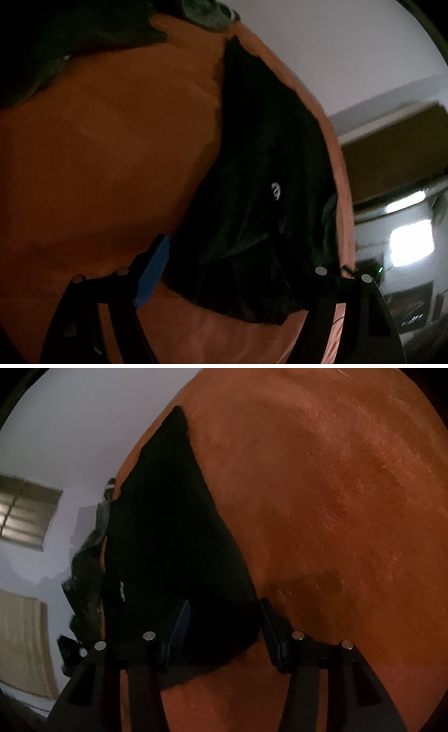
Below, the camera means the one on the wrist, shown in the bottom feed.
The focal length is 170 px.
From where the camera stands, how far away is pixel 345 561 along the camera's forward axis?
104 mm

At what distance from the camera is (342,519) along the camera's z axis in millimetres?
109

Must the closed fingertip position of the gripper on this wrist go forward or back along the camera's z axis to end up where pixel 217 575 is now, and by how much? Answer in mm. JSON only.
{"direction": "forward", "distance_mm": 51}

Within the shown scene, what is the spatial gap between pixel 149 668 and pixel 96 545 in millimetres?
895

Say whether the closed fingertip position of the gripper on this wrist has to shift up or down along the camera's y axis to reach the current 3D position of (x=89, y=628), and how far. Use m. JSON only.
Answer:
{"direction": "down", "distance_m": 0.272}

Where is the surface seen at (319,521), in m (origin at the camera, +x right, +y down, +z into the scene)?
(0.077, -0.028, 0.123)

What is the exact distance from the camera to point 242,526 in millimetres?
177

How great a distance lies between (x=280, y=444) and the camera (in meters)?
0.16

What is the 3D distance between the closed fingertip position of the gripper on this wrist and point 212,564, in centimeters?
6.7

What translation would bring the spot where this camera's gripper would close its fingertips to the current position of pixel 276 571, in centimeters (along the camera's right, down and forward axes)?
(4.4, -2.4, 1.4)

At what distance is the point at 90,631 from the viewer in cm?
52.2

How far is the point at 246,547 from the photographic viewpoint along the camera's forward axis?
0.17 meters

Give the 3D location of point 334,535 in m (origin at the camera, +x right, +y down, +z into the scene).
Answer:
(0.085, -0.017, 0.113)

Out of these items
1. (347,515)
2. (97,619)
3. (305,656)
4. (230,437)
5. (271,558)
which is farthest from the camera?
(97,619)

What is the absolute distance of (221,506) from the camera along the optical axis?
0.20 m

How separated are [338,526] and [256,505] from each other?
8.6 cm

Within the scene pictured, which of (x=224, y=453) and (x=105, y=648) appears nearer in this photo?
(x=105, y=648)

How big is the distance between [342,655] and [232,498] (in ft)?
0.60

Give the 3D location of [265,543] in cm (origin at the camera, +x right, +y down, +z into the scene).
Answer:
(3.8, -1.2, 15.5)

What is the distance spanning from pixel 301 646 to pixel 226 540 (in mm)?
136

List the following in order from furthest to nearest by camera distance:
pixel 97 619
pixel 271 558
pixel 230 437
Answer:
1. pixel 97 619
2. pixel 230 437
3. pixel 271 558

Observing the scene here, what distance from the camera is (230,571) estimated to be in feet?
0.57

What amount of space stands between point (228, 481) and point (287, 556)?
12.3cm

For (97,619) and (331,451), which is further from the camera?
(97,619)

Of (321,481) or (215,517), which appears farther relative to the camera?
(215,517)

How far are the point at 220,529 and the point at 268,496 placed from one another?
6.5cm

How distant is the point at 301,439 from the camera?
0.456ft
